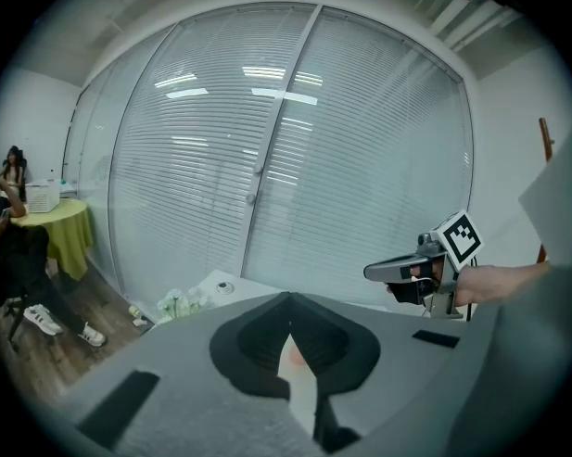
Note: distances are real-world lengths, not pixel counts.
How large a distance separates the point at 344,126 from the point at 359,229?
410 millimetres

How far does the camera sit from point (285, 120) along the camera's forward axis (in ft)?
1.47

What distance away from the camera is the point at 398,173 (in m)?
0.46

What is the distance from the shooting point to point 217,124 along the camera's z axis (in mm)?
455

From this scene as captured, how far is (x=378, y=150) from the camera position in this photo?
449mm

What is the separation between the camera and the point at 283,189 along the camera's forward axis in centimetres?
50.7

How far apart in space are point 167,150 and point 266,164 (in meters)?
0.50

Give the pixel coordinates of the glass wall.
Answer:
[271, 77]

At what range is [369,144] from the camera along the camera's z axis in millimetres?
447

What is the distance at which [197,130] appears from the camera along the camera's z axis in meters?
0.46

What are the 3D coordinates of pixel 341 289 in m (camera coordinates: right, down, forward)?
(0.249, 0.277, 0.577)

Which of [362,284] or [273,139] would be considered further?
[362,284]

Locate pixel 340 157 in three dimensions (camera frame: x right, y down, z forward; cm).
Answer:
(20.4, -26.8, 46.8)

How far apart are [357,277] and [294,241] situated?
328 millimetres

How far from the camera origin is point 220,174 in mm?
498

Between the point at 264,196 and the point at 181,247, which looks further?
the point at 181,247

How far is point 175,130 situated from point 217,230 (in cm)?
51.7
